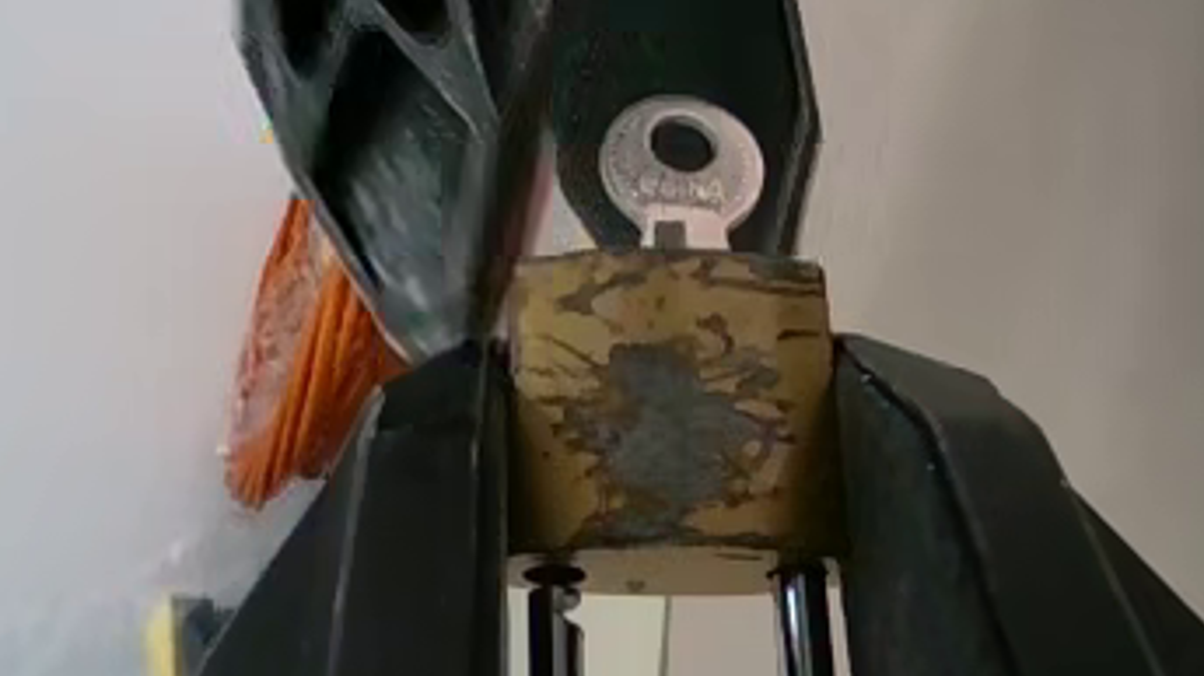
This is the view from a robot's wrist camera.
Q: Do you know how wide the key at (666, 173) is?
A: 1.4cm.
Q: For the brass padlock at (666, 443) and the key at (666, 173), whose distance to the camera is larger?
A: The key.
